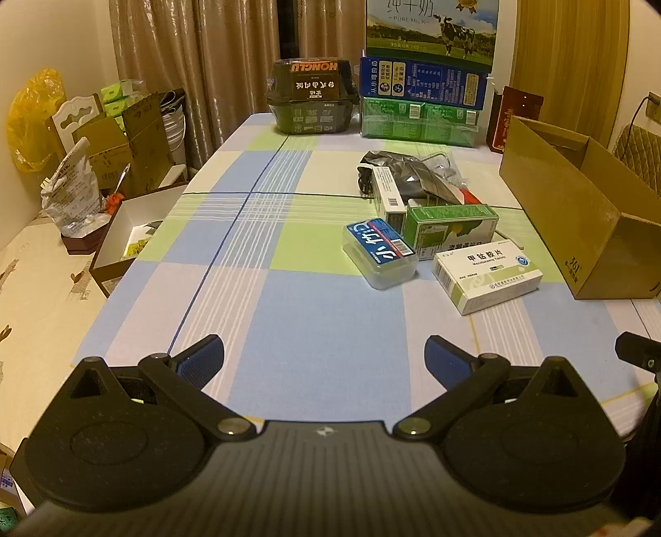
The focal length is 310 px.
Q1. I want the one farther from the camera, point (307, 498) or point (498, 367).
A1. From the camera's viewpoint, the farther of point (307, 498) and point (498, 367) is point (498, 367).

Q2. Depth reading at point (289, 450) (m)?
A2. Measured from the camera, point (289, 450) is 0.05 metres away.

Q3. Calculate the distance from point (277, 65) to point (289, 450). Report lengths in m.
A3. Going straight from point (277, 65) to point (289, 450) covers 0.66 metres.

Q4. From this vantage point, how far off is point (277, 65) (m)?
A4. The z-distance from the camera to point (277, 65) is 0.54 metres.

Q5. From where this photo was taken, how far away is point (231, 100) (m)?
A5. Relative to the camera, point (231, 100) sits at a depth of 1.43 metres.

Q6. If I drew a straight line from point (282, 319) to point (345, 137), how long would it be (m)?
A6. Measured in 3D, the distance from point (282, 319) to point (345, 137) is 0.48 metres.

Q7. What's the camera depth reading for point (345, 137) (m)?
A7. From the lens, point (345, 137) is about 0.63 metres away.

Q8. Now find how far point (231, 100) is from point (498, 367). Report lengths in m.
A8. Between point (498, 367) and point (231, 100), the distance is 1.72 metres.

